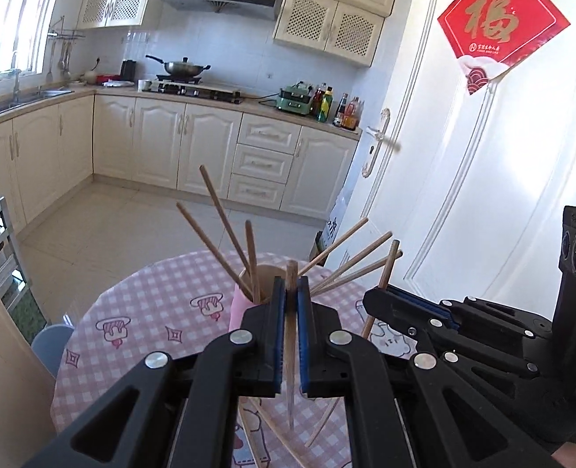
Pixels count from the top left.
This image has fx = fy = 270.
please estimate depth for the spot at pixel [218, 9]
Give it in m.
1.52
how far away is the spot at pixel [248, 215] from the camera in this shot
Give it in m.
2.00
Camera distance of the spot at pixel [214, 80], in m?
1.95
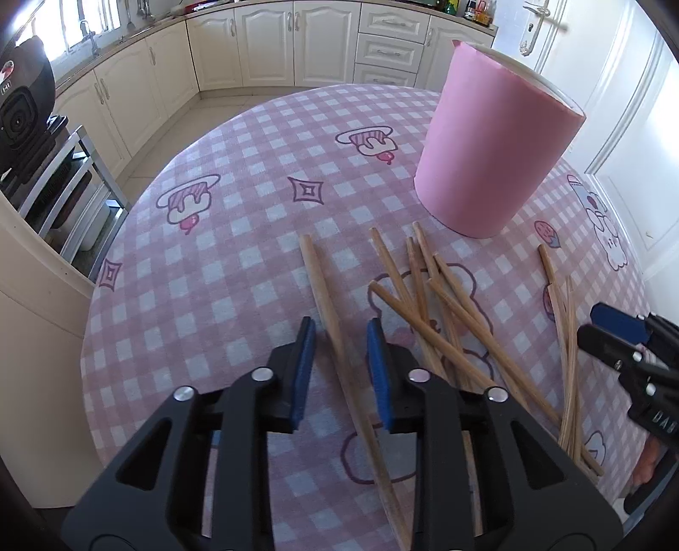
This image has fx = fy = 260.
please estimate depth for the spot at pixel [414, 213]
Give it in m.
0.17
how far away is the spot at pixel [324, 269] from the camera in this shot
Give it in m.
0.14
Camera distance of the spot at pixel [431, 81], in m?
1.32
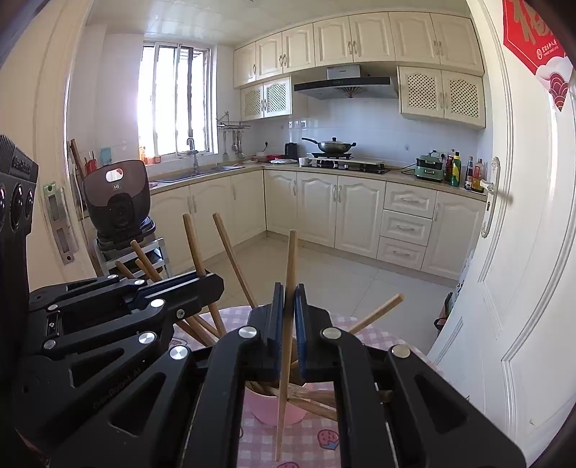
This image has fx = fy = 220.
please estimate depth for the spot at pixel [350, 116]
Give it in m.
1.96
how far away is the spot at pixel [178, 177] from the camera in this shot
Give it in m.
1.74
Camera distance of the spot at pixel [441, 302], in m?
1.26
